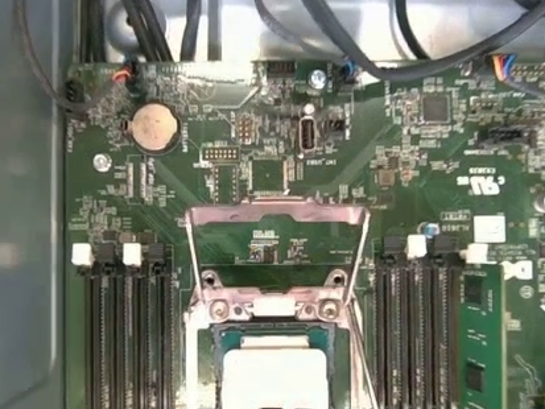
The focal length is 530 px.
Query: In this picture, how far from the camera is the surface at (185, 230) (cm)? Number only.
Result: 22.6
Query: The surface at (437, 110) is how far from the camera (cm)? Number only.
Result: 23.3
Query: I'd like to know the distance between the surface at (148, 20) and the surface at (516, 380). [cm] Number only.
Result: 22.9
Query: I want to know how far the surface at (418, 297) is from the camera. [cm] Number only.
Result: 22.4
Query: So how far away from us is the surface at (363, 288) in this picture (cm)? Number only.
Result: 22.6
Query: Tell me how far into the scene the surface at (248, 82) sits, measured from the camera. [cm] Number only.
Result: 23.2
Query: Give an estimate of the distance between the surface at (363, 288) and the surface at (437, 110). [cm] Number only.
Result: 8.4
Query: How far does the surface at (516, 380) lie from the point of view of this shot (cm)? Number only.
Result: 22.5
